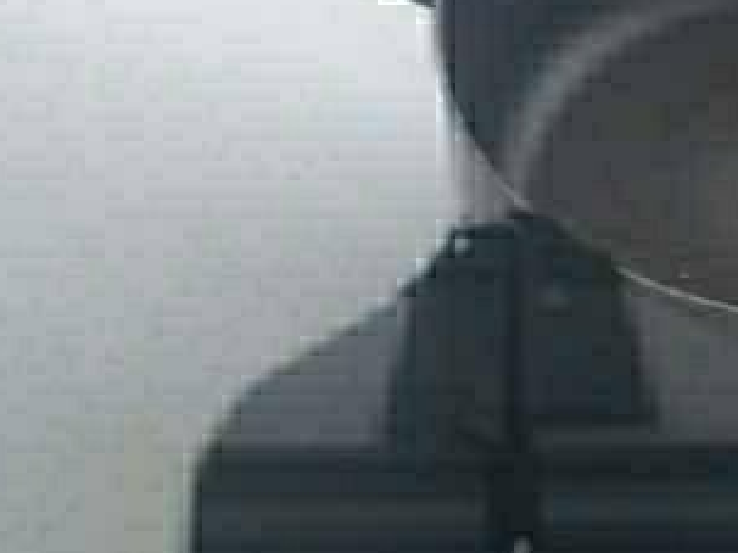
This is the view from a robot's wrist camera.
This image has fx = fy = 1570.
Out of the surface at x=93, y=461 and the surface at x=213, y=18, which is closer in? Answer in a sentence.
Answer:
The surface at x=93, y=461 is the nearer one.
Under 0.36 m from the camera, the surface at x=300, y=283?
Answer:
Nope.
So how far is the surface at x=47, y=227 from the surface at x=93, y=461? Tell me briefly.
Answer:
Approximately 0.110 m.
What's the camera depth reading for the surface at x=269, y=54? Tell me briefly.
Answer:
About 0.679 m from the camera.
